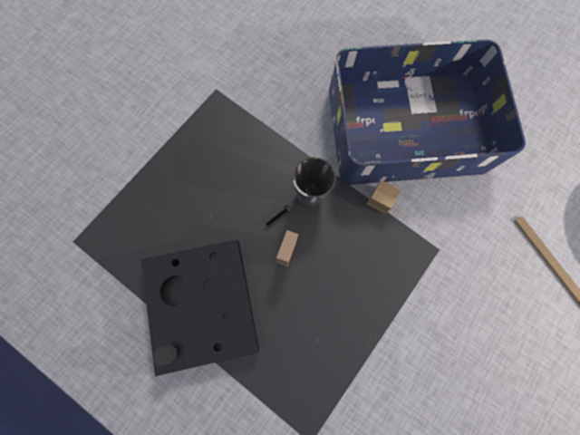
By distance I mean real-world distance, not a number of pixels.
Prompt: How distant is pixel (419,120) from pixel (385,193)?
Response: about 13.8 cm

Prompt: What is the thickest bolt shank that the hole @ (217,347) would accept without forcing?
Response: about 1.0 cm

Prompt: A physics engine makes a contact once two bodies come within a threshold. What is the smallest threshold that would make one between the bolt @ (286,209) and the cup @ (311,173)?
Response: about 1.6 cm

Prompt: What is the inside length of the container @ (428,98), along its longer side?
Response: about 21.3 cm

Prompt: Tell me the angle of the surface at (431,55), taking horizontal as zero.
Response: about 90°

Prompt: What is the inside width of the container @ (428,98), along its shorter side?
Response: about 15.7 cm

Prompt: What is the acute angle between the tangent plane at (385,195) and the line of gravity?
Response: about 90°

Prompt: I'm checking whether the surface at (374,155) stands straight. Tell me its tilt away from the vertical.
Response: about 90°

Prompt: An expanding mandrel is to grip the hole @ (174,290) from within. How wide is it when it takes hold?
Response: about 3.7 cm

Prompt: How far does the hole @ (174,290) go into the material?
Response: about 1.7 cm

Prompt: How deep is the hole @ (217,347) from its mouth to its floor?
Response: about 1.7 cm

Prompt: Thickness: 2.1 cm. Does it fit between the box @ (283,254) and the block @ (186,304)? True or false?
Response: true

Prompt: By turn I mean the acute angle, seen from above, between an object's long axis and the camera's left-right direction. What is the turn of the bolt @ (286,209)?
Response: about 38°

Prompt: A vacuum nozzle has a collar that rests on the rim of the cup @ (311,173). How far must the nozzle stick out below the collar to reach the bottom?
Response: about 6.8 cm

